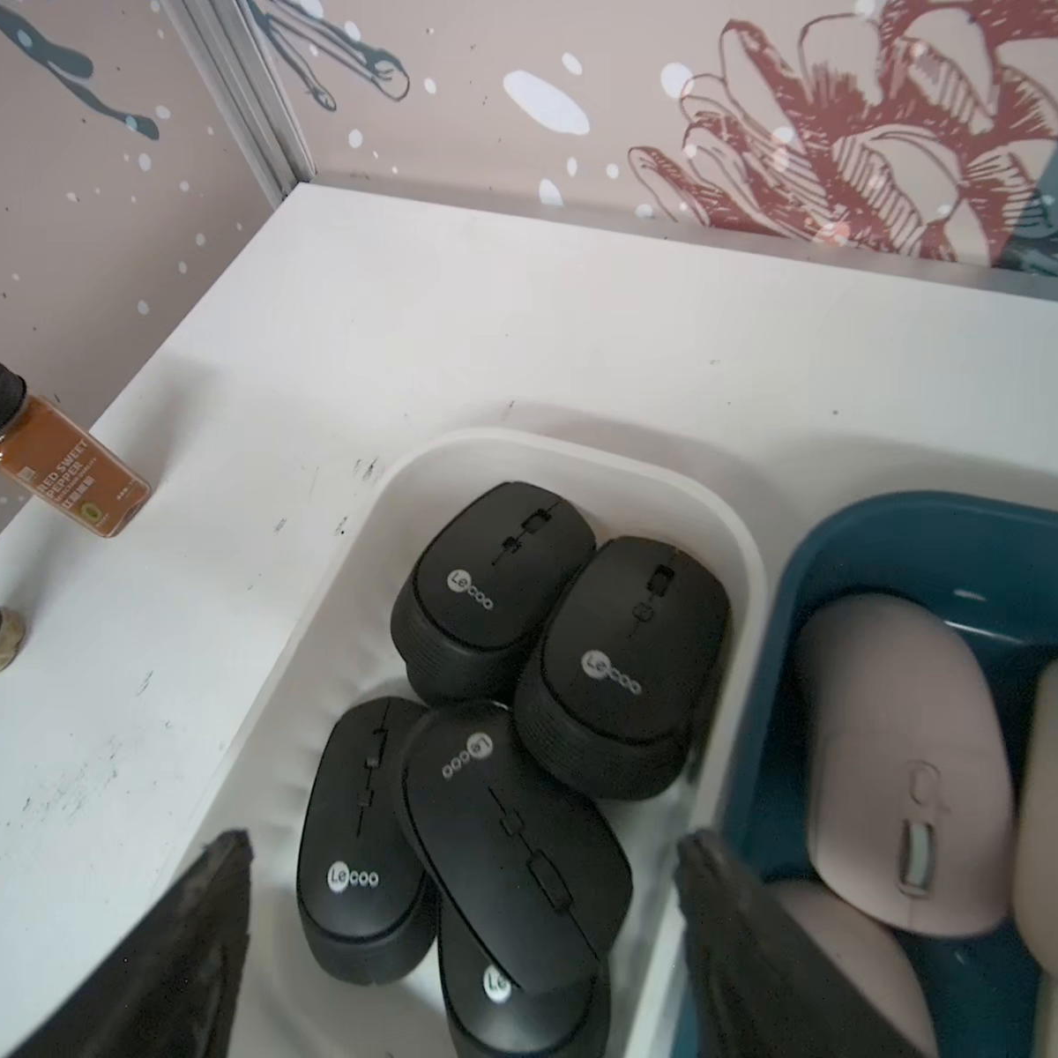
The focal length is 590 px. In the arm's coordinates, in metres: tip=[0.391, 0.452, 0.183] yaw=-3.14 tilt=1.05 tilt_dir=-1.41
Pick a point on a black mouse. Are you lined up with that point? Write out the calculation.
Black mouse: at (620, 677)
Going straight down, the gripper lands at: (561, 893)
Error right in the image ~ 0.026 m
Error up in the image ~ 0.058 m
Image right, in the arm's axes = (cos(yaw), sin(yaw)) = (cos(-3.14), sin(-3.14)) = (-1.000, -0.002)
Image up, in the arm's axes = (-sin(yaw), cos(yaw)) = (0.002, -1.000)
Move = error right * image right + error up * image up = 0.026 * (-1.000, -0.002) + 0.058 * (0.002, -1.000) = (-0.026, -0.058) m
Target = tip + move = (0.391, 0.452) + (-0.026, -0.058) = (0.365, 0.394) m
Length of the move = sqrt((-0.026)**2 + (-0.058)**2) = 0.064 m
Lined up (within 0.02 m)? 0.064 >= 0.02, so no
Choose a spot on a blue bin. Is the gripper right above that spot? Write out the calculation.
Blue bin: at (1048, 585)
Going straight down, the gripper lands at: (561, 893)
Error right in the image ~ 0.173 m
Error up in the image ~ 0.087 m
Image right, in the arm's axes = (cos(yaw), sin(yaw)) = (cos(-3.14), sin(-3.14)) = (-1.000, -0.002)
Image up, in the arm's axes = (-sin(yaw), cos(yaw)) = (0.002, -1.000)
Move = error right * image right + error up * image up = 0.173 * (-1.000, -0.002) + 0.087 * (0.002, -1.000) = (-0.173, -0.087) m
Target = tip + move = (0.391, 0.452) + (-0.173, -0.087) = (0.218, 0.365) m
Length of the move = sqrt((-0.173)**2 + (-0.087)**2) = 0.194 m
Lined up (within 0.02 m)? 0.194 >= 0.02, so no
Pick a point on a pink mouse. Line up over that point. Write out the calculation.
Pink mouse: at (913, 809)
Going straight down, the gripper lands at: (561, 893)
Error right in the image ~ 0.111 m
Error up in the image ~ 0.022 m
Image right, in the arm's axes = (cos(yaw), sin(yaw)) = (cos(-3.14), sin(-3.14)) = (-1.000, -0.002)
Image up, in the arm's axes = (-sin(yaw), cos(yaw)) = (0.002, -1.000)
Move = error right * image right + error up * image up = 0.111 * (-1.000, -0.002) + 0.022 * (0.002, -1.000) = (-0.111, -0.022) m
Target = tip + move = (0.391, 0.452) + (-0.111, -0.022) = (0.280, 0.430) m
Length of the move = sqrt((-0.111)**2 + (-0.022)**2) = 0.113 m
Lined up before moving (within 0.02 m)? 0.113 >= 0.02, so no
